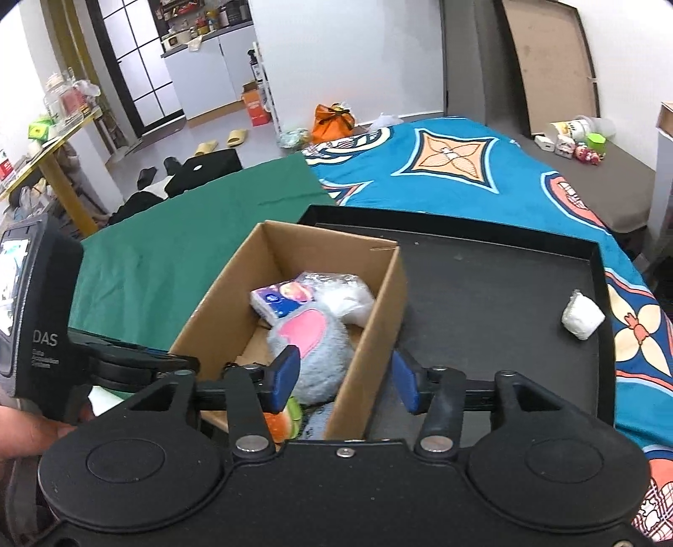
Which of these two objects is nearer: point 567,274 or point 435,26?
point 567,274

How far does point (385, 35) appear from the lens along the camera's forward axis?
3.609 ft

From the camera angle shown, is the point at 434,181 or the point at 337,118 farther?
the point at 337,118

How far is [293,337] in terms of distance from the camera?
230 mm

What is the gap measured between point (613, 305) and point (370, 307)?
0.282m

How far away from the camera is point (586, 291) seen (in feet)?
0.913

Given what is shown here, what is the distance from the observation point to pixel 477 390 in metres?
0.084

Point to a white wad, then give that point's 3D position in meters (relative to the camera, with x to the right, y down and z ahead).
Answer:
(583,316), at (0.226, 0.037, 0.236)

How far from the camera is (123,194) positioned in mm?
1642

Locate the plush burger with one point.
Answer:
[282,421]

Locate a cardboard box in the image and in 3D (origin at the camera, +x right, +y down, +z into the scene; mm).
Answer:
[370, 354], at (17, 52, 210)

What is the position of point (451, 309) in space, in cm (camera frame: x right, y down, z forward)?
(10.7, 3.3, 30.4)

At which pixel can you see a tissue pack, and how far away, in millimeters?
[282, 299], 286 millimeters

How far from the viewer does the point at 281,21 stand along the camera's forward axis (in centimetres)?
99.5

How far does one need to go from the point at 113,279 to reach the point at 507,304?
0.600 m

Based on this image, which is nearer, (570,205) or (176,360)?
(176,360)

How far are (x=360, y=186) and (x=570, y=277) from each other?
32.9 centimetres

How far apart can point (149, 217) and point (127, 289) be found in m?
0.191

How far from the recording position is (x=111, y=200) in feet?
4.383

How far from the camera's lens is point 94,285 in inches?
17.82

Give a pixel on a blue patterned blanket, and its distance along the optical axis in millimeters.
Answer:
(463, 168), 463 millimeters

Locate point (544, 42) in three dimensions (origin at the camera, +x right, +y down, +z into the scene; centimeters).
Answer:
(48.0, -56.9, 48.3)

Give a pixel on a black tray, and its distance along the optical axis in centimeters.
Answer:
[484, 295], 30.6 centimeters
